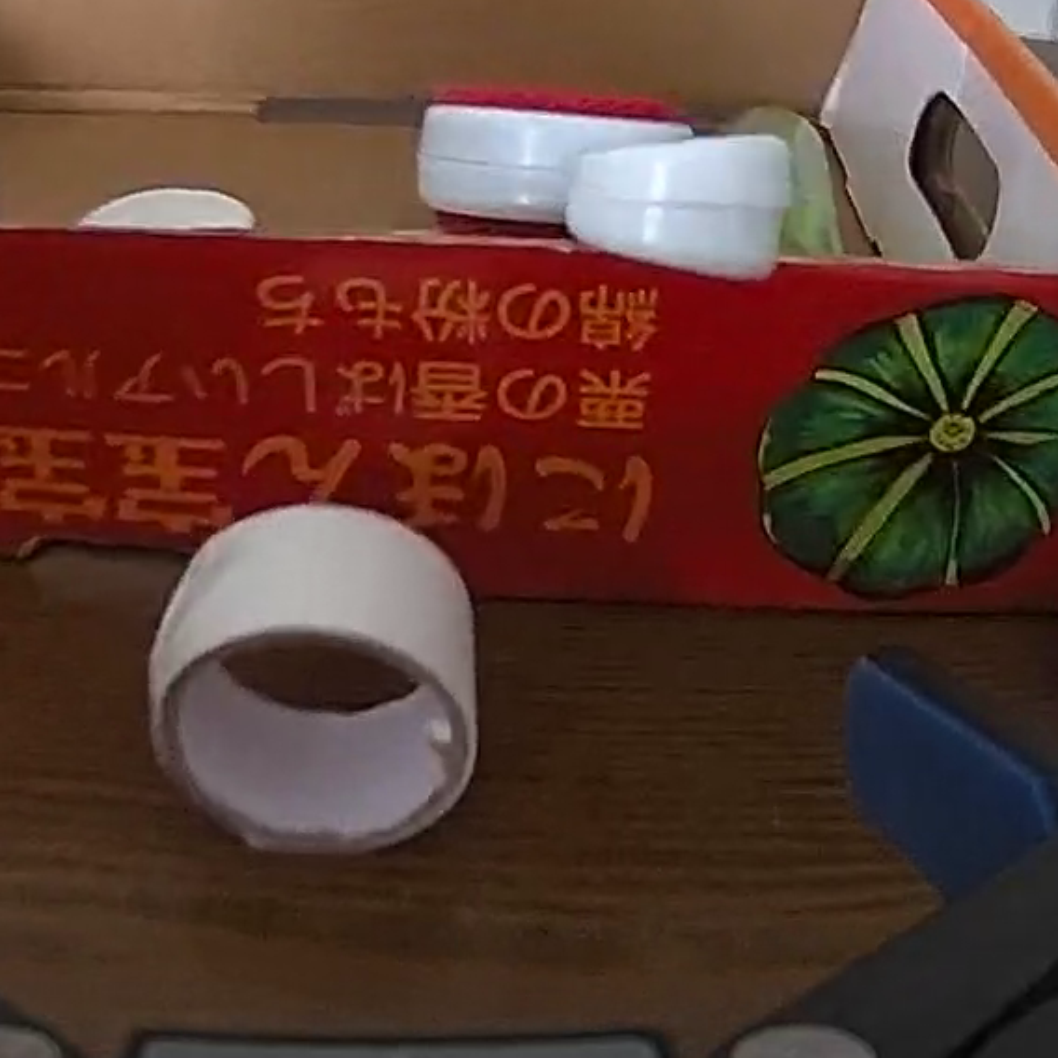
[request] If I pad the canvas so the tape roll ends up centred, which side needs the extra padding, right or left? Answer in JSON.
[reply] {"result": "left"}
[request] Which side of centre, left or right, is the only one the part of the box at <921, 418> is absent from? Answer in JSON.
[reply] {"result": "left"}
